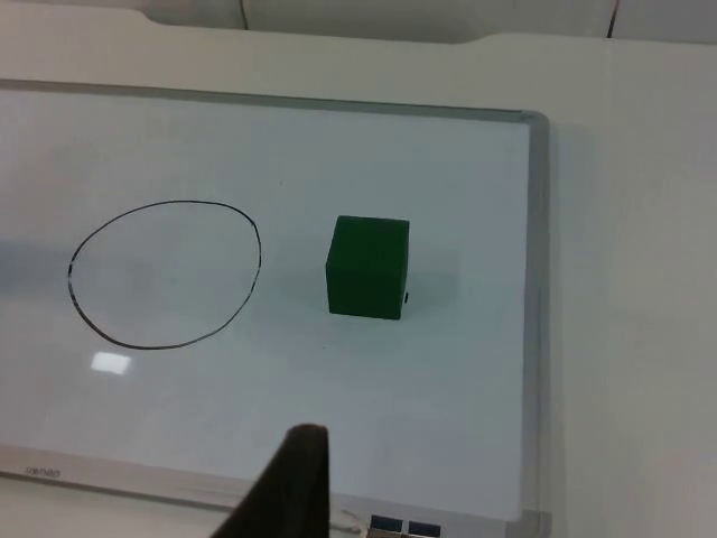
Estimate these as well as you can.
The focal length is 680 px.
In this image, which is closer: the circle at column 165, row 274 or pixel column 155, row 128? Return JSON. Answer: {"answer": "circle at column 165, row 274"}
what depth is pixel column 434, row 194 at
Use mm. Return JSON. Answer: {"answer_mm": 542}
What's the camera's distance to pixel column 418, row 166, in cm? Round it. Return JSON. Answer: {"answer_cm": 56}
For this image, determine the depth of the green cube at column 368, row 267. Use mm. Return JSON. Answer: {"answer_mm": 426}
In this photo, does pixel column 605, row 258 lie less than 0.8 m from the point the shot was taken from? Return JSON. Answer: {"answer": true}
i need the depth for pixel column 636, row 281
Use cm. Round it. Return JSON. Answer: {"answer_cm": 48}
